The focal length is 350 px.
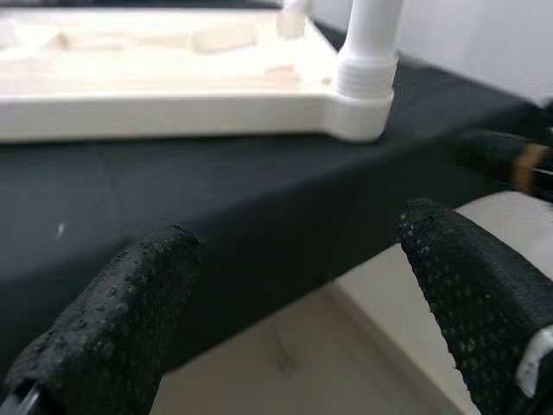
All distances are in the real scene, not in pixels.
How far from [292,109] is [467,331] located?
25.4 centimetres

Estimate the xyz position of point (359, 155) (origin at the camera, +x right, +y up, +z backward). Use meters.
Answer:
(0.064, 0.042, -0.282)

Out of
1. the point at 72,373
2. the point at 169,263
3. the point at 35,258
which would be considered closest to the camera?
the point at 72,373

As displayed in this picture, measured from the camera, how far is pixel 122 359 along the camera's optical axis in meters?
0.061

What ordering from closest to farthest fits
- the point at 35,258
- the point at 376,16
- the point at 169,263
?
the point at 169,263, the point at 35,258, the point at 376,16

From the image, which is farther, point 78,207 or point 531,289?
point 78,207

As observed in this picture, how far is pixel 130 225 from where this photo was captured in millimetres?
211

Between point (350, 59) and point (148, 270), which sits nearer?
point (148, 270)

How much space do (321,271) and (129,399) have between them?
0.847ft

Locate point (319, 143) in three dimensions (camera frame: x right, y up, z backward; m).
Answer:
(0.033, 0.054, -0.296)

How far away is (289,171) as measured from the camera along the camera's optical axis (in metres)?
0.263

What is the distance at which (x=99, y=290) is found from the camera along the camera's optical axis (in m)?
0.064

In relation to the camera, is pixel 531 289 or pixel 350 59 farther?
pixel 350 59

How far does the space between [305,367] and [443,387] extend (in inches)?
12.09

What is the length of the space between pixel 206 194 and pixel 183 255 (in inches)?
6.04

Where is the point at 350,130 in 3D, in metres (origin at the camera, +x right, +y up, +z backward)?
(0.060, 0.065, -0.298)

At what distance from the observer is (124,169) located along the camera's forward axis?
25.5 centimetres

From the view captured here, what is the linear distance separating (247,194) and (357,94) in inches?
5.15

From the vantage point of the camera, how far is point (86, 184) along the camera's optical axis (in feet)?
0.783

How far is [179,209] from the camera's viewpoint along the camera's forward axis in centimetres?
22.6

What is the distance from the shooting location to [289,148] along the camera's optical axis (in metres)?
0.287

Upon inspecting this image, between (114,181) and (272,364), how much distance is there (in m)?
0.707

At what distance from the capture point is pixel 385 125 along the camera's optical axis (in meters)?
0.325
